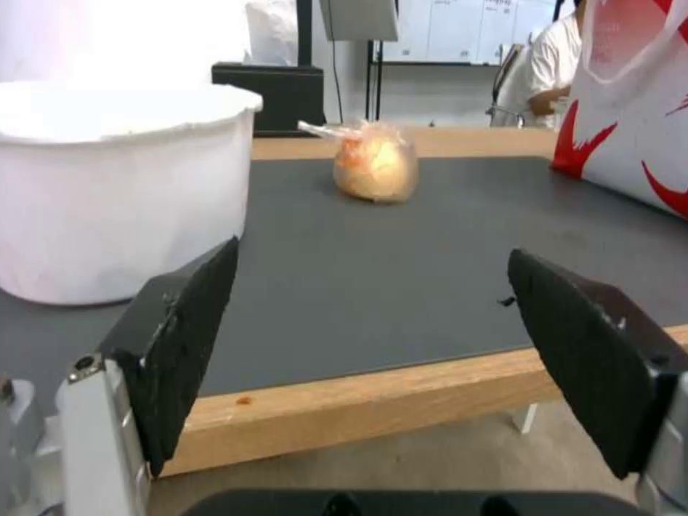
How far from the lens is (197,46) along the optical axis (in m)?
0.719

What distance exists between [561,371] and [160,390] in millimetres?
106

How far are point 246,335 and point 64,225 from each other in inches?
5.41

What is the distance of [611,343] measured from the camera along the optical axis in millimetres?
80

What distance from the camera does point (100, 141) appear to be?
0.218 metres

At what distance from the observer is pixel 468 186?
0.503m

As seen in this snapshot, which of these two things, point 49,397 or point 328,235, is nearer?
point 49,397

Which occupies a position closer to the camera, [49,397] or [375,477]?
[49,397]

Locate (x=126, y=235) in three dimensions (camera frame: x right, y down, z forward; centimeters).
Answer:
(-16.0, -1.3, 25.7)

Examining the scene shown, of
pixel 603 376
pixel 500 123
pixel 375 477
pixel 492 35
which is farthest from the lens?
pixel 492 35

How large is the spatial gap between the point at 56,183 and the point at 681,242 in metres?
0.579

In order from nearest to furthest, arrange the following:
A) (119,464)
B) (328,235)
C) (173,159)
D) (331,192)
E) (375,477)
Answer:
(119,464) → (173,159) → (328,235) → (331,192) → (375,477)

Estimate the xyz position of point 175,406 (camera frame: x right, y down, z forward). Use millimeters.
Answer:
(-43, 29, 90)

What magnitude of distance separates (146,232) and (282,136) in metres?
0.459

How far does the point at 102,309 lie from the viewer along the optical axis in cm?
27.1

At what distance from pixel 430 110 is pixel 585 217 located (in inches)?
109.48

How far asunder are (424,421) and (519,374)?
6.6 cm

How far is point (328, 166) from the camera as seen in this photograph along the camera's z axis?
21.69 inches

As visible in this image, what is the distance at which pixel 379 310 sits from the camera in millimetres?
273

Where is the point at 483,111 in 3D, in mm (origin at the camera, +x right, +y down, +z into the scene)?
(1240, -975, 3130)

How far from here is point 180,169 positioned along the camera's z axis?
0.261 metres

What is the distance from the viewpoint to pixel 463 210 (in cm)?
43.3

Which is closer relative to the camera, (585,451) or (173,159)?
(173,159)
